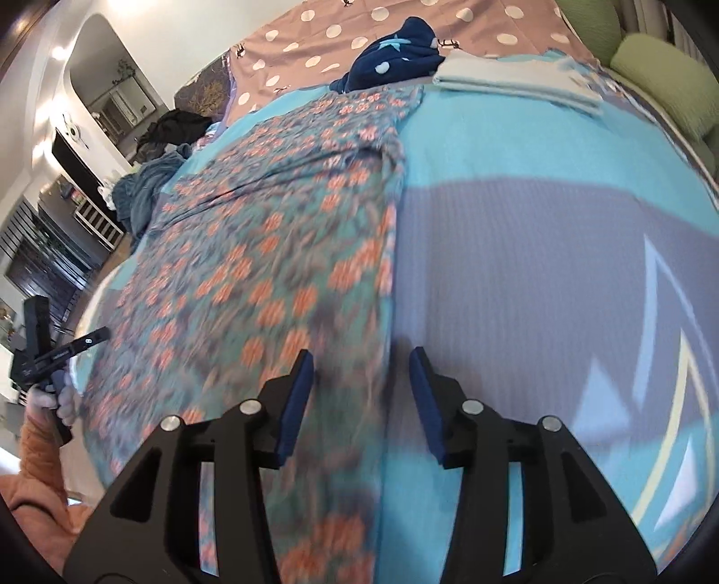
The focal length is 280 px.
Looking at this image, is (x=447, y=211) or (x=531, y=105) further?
(x=531, y=105)

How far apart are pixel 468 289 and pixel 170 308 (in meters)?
0.24

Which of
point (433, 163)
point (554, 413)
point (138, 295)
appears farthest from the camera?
point (138, 295)

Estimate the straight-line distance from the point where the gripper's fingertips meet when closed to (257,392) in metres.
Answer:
0.06

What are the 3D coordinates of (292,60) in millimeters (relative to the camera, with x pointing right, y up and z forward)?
(-281, 940, 849)

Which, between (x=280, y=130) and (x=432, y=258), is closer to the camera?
(x=432, y=258)

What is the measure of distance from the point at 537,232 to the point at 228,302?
20.5cm

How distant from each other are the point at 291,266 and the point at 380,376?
0.325ft

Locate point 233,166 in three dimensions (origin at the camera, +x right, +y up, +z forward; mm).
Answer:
(-194, 182, 366)

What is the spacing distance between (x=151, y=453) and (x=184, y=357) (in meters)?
0.13

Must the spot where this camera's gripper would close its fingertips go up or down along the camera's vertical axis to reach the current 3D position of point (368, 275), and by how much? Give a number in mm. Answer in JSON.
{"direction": "up", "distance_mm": 41}

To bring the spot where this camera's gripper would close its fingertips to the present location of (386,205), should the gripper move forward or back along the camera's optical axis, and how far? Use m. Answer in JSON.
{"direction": "forward", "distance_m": 0.040}

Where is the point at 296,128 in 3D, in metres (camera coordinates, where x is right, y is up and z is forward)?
(-0.095, 0.234, 0.360)

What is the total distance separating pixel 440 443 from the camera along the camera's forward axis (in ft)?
0.22

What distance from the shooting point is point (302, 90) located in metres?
0.69

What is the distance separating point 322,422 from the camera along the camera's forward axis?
11.1cm

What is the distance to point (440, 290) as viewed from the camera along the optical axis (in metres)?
0.13

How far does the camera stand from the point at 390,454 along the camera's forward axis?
0.328 feet

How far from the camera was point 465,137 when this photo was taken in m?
0.20

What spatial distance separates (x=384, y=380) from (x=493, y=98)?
318mm

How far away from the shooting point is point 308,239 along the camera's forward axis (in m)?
0.19

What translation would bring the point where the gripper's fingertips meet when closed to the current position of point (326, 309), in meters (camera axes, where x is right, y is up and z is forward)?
(-0.019, 0.024, 0.015)

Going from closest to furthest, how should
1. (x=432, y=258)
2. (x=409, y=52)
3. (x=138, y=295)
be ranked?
(x=432, y=258) < (x=138, y=295) < (x=409, y=52)

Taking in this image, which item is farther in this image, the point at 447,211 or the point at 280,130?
the point at 280,130

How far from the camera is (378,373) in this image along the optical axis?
11.4 centimetres

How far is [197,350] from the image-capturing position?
0.530 feet

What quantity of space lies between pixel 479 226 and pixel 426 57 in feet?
1.45
